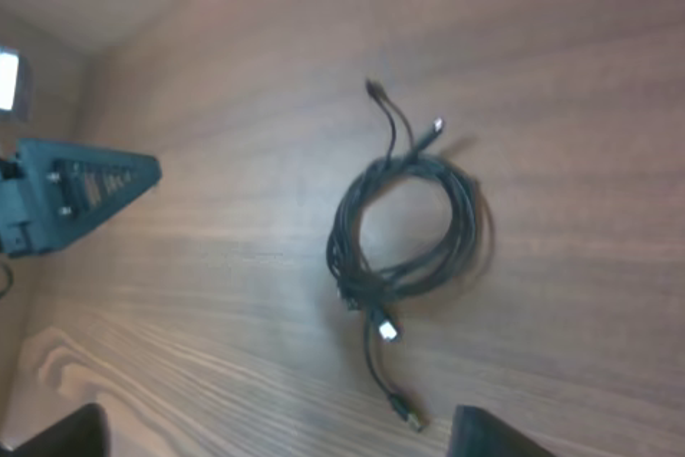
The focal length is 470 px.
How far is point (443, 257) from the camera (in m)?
0.37
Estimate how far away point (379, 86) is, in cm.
44.4
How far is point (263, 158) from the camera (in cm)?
53.7
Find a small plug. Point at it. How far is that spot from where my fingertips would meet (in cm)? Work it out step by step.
Where the fingertips would meet: pixel (286, 428), depth ≈ 9.5 cm
Small plug: pixel (401, 407), depth ≈ 35.8 cm
Forward = object depth − fingertip depth = 35.8 − 9.5 = 26.3 cm
Right of the fingertips ≈ 8.8 cm
Down from the fingertips ≈ 8.0 cm
Straight-line distance = √(forward² + right² + down²) = √(26.3² + 8.8² + 8.0²) = 28.9 cm
